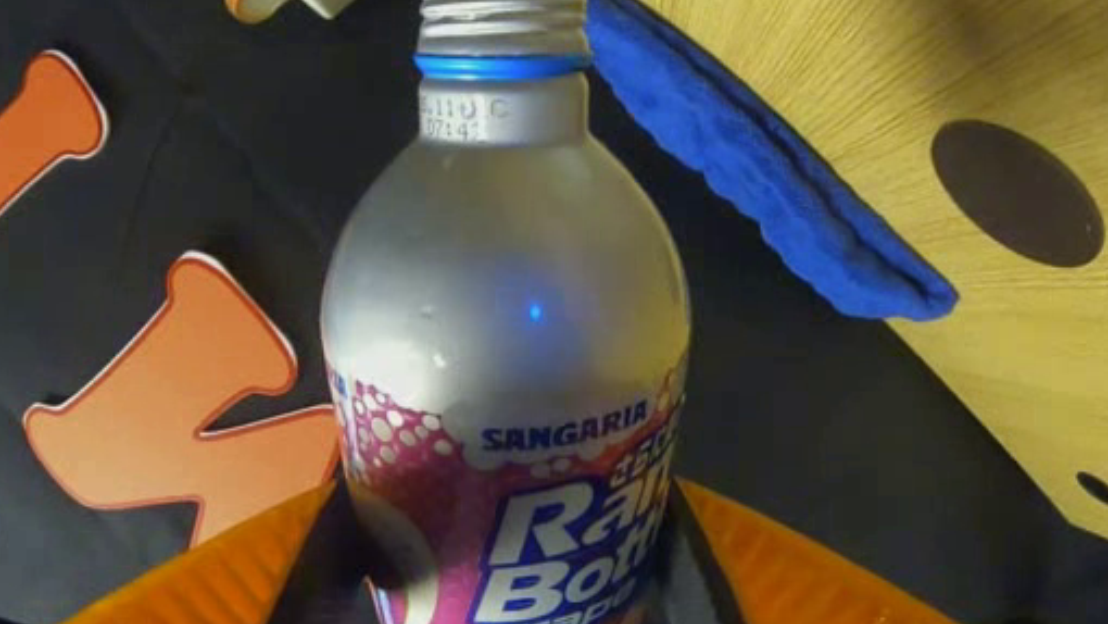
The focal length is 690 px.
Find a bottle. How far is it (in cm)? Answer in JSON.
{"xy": [500, 290], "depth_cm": 8.7}
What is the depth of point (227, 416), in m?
0.53
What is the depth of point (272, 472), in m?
0.52
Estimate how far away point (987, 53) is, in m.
0.20
